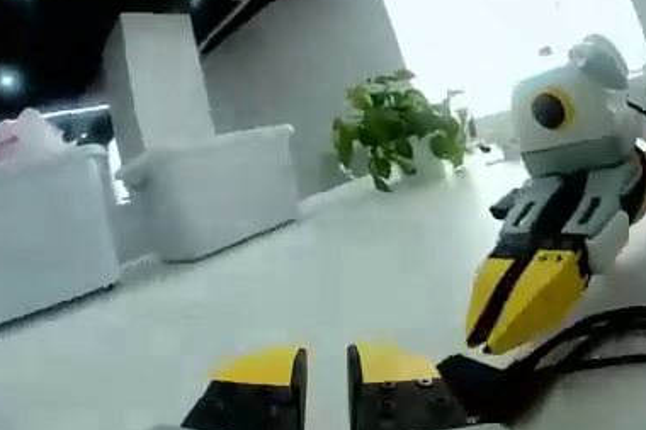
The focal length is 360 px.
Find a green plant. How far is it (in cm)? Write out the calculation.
Pixel: (390, 114)
Edges: (335, 149), (452, 111)
Span in pixels = √((452 − 335)² + (149 − 111)²) = 123 px
Actual span ≈ 34.7 cm
Distance = focal length × actual span / span in pixels = 360 × 34.7 / 123 = 101.6 cm
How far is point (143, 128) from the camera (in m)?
2.584
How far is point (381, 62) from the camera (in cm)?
277.6
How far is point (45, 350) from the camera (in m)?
0.293
